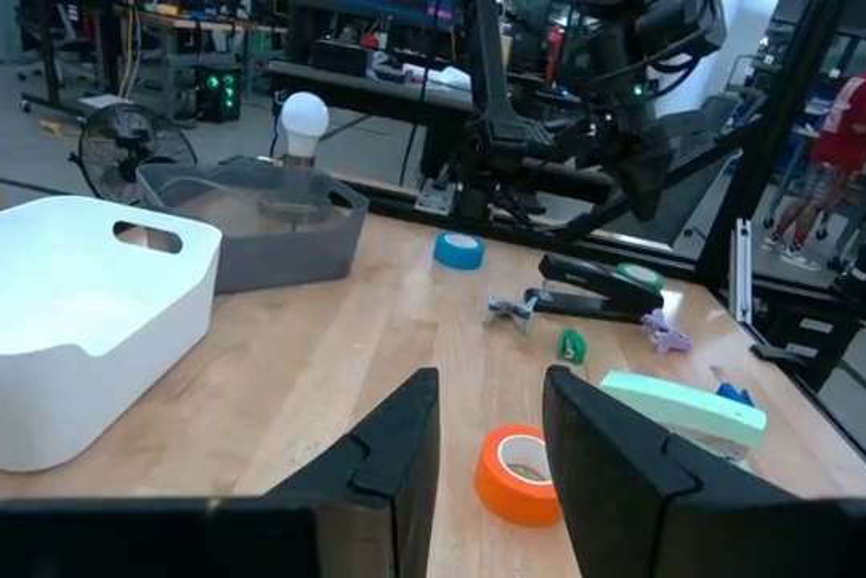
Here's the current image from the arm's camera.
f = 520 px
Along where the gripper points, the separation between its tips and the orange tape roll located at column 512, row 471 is 6.3 in.
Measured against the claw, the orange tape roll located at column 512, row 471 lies right.
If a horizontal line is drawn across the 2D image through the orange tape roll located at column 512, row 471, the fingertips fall above it.
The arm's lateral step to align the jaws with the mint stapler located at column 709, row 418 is 7.0 in to the right.
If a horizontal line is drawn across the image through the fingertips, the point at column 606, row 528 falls below it.
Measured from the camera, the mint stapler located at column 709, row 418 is 14.3 in away.
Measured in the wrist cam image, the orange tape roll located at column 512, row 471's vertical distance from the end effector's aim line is 5.9 in down.
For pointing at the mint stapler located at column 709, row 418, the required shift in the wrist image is down.
